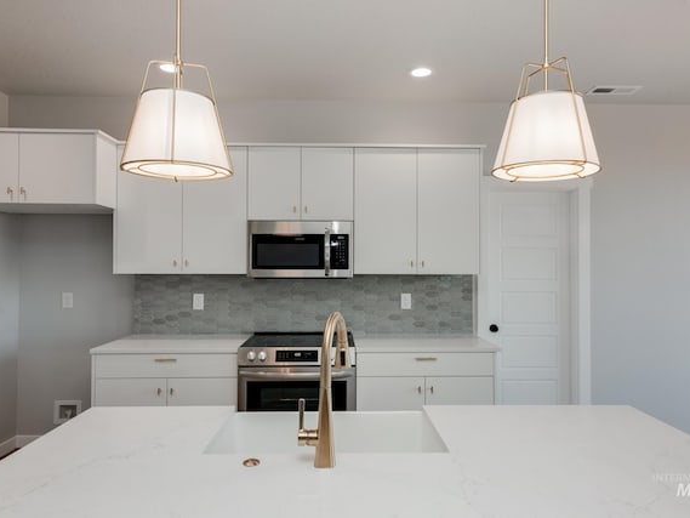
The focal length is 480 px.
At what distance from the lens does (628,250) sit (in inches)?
143

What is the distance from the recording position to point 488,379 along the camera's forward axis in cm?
310

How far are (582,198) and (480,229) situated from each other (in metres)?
0.92

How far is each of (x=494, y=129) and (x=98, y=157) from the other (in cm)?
275

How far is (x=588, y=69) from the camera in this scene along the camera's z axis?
2985 mm

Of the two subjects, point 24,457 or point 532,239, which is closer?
point 24,457

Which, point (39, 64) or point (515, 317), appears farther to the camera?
point (515, 317)

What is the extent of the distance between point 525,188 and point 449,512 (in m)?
3.09

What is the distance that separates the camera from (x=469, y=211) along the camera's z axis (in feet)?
10.9

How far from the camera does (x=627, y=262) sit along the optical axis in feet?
11.9

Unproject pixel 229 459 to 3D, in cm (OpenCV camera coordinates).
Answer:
(-31, 53, 129)

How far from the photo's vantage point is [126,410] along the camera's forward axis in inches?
68.0

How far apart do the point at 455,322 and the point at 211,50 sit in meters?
2.46

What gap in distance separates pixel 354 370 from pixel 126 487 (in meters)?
2.00

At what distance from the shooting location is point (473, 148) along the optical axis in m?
3.32

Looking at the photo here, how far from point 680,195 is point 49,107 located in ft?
15.6

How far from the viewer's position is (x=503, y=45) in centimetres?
268

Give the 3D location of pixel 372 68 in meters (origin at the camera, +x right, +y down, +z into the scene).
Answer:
(0.17, -1.18, 3.00)

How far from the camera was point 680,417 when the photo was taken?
361 cm

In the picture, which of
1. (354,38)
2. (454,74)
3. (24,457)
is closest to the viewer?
(24,457)

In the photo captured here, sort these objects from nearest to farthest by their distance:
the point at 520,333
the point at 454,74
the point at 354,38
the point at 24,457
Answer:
1. the point at 24,457
2. the point at 354,38
3. the point at 454,74
4. the point at 520,333

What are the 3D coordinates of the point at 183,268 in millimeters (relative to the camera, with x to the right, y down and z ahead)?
(-1093, 66, 3305)

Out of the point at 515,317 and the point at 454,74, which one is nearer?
the point at 454,74
